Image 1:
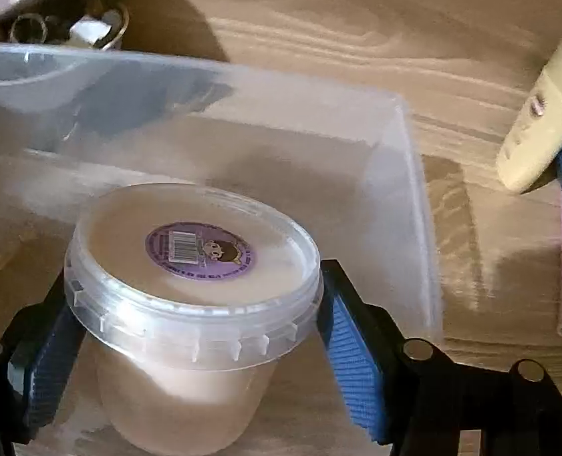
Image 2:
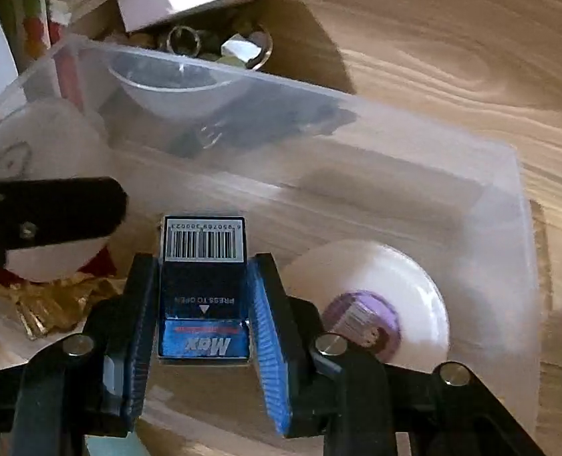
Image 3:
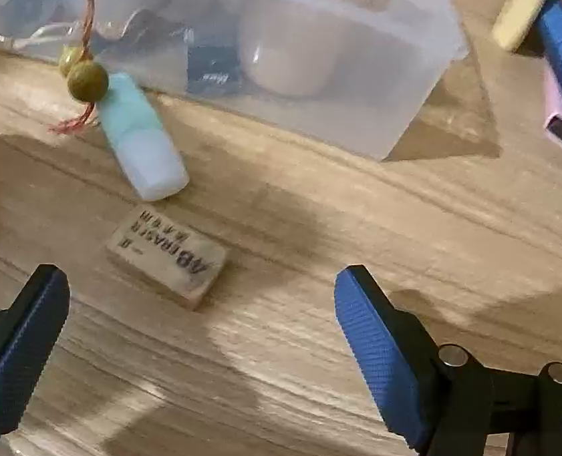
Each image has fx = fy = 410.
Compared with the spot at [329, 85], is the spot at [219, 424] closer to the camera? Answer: Yes.
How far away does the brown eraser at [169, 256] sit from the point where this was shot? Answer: Approximately 13.8cm.
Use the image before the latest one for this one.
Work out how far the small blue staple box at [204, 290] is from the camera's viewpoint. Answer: Approximately 11.7cm.
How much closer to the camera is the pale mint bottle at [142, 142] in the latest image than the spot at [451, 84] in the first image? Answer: 9.1cm.
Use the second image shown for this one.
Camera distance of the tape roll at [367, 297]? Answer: Approximately 13.7cm.
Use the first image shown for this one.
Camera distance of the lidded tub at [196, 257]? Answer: Approximately 9.3cm.
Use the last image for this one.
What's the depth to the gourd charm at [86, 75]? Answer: Approximately 15.0cm.
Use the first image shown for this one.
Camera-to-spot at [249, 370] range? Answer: Approximately 9.2cm.
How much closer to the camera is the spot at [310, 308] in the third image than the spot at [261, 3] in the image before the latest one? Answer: 10.4cm.
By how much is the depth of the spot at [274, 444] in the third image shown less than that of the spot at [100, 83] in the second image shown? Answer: 9.0cm.
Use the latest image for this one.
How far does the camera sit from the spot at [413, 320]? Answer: Approximately 9.4cm.
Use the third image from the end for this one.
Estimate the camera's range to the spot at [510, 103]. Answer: Approximately 24.6cm.
